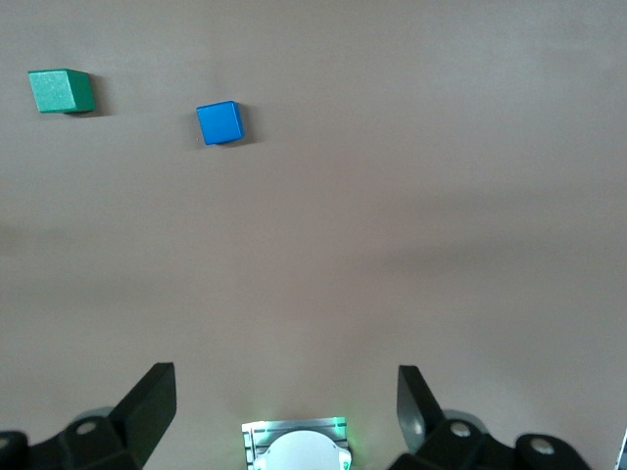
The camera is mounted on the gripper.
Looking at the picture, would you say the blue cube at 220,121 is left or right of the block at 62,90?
Right.
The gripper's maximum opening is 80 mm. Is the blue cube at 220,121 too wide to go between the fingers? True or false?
False.
